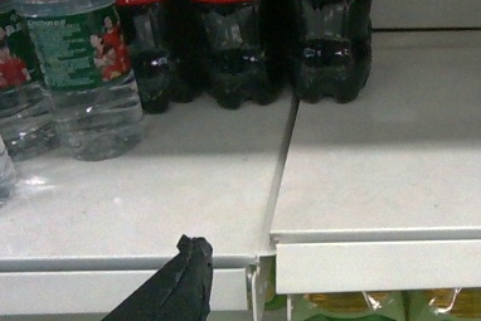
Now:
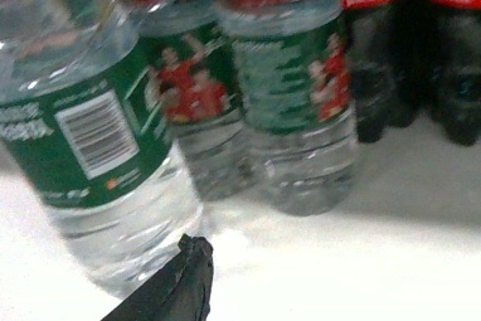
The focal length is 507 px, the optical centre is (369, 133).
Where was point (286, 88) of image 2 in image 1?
[72, 54]
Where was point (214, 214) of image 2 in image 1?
[22, 168]
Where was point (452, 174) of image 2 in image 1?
[220, 126]
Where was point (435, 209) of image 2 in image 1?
[203, 147]
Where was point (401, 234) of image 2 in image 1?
[174, 163]
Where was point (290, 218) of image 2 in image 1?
[87, 163]
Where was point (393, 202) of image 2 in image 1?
[172, 146]
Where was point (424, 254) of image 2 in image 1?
[190, 172]
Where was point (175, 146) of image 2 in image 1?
out of view
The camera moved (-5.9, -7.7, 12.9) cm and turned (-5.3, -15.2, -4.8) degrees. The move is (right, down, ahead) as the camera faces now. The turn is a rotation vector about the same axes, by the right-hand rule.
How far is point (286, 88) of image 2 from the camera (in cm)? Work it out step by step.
In image 1: (72, 54)
Lens distortion: small
Without the rotation = (72, 54) rotated by (5.3, 15.2, 4.8) degrees = (236, -1)
Disparity in y = -1 − 88 = -89 px
Pixels from centre = -1 − 133 = -134 px
Depth = (focal length × move down − pixels from centre × move ahead) ÷ disparity = (507 × (-7.7) − (-134) × 12.9) ÷ (-89) = (-3903.9 − (-1728.6)) ÷ (-89) = -2175.3 ÷ (-89) = 24.4 cm
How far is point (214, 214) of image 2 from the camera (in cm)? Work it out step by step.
In image 1: (22, 168)
Lens distortion: small
Without the rotation = (22, 168) rotated by (5.3, 15.2, 4.8) degrees = (193, 99)
Disparity in y = 99 − 214 = -115 px
Pixels from centre = 99 − 133 = -34 px
Depth = (focal length × move down − pixels from centre × move ahead) ÷ disparity = (507 × (-7.7) − (-34) × 12.9) ÷ (-115) = (-3903.9 − (-438.6)) ÷ (-115) = -3465.3 ÷ (-115) = 30.1 cm
